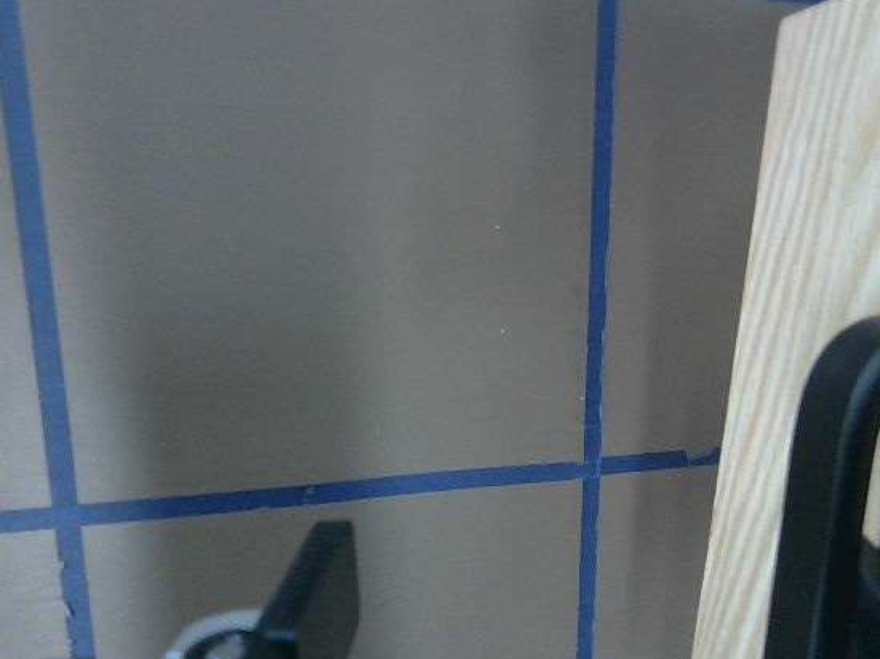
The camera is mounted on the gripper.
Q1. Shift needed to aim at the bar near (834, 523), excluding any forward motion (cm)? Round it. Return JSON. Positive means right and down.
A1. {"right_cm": 4, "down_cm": -2}

